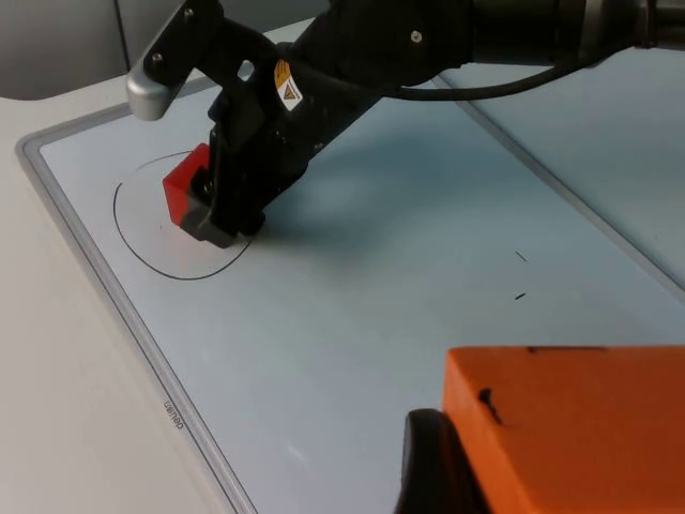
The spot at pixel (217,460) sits 41.4 centimetres from the camera.
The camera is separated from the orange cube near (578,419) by 9.8 centimetres.
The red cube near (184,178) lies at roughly 48.0 centimetres from the camera.
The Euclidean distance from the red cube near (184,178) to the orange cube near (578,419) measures 42.1 centimetres.
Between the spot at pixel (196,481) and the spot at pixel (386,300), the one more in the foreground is the spot at pixel (196,481).
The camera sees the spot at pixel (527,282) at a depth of 52.0 centimetres.
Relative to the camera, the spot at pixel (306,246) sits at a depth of 52.1 centimetres.
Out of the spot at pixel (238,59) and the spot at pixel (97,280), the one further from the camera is the spot at pixel (97,280).
